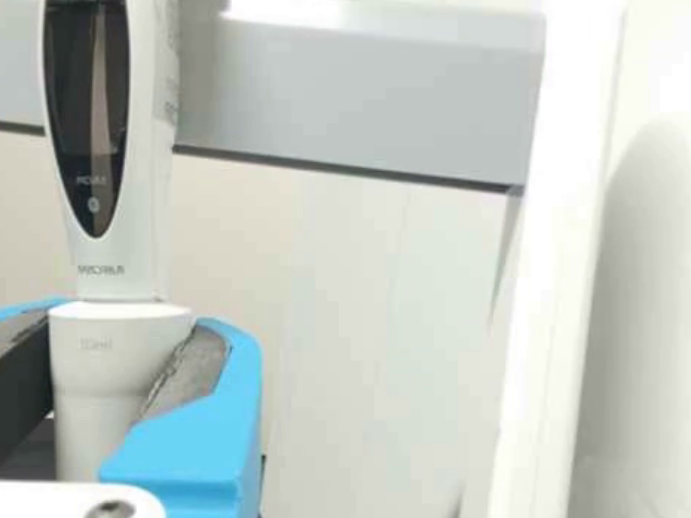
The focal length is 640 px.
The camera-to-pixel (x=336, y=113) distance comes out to 19 cm.
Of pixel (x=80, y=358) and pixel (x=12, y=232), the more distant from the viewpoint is pixel (x=12, y=232).
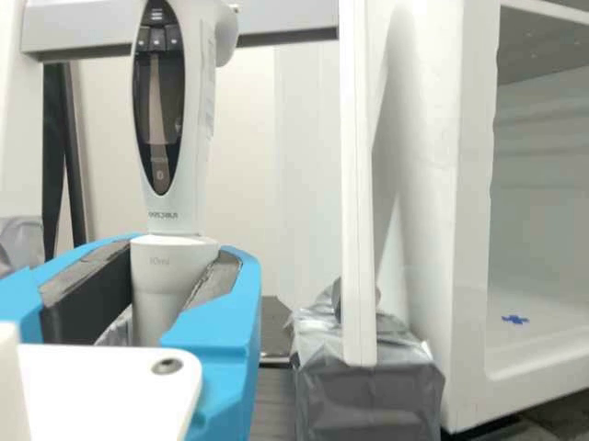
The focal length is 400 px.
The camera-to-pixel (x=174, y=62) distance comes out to 11 cm.
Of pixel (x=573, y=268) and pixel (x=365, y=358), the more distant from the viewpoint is pixel (x=573, y=268).
